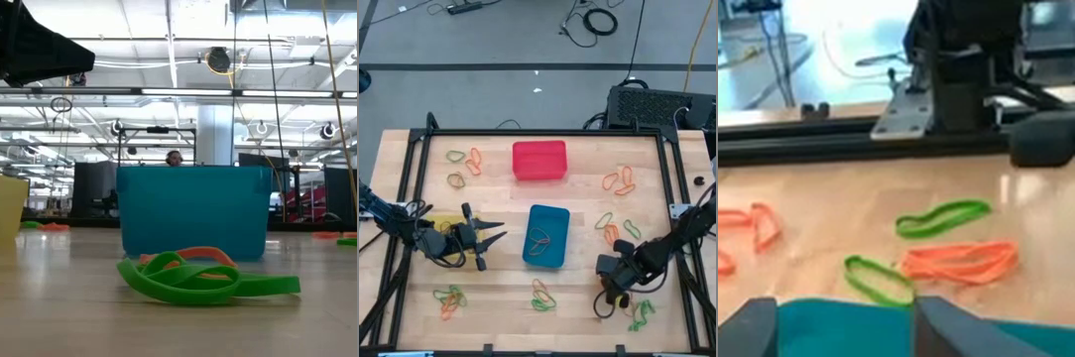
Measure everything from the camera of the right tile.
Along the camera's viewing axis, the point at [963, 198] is 573 millimetres out.
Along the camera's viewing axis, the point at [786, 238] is 542 millimetres out.
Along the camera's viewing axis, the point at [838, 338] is 335 millimetres out.
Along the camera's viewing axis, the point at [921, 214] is 556 millimetres out.
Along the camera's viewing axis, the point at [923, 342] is 99 millimetres out.
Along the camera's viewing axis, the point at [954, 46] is 621 millimetres out.
